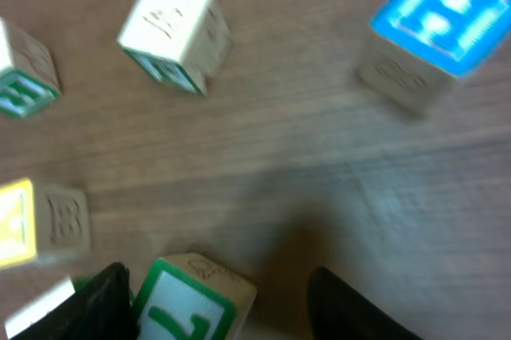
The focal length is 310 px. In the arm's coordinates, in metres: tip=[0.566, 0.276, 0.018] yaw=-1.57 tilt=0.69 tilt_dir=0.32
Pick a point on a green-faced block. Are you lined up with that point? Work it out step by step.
Green-faced block: at (187, 307)
Going straight down, the gripper lands at: (226, 281)
Gap right in the picture ≈ -0.007 m
Gap up in the picture ≈ -0.005 m
Picture right, in the arm's axes = (cos(yaw), sin(yaw)) = (cos(-1.57), sin(-1.57)) = (0.001, -1.000)
Picture up, in the arm's axes = (-sin(yaw), cos(yaw)) = (1.000, 0.001)
Move = gap right · picture right + gap up · picture up = -0.007 · (0.001, -1.000) + (-0.005) · (1.000, 0.001) = (-0.005, 0.007) m
Goal = tip + move = (0.566, 0.276) + (-0.005, 0.007) = (0.561, 0.283) m
Distance to move = √((-0.005)² + 0.007²) = 0.009 m
Lined up (within 0.02 m)? 0.009 < 0.02, so yes
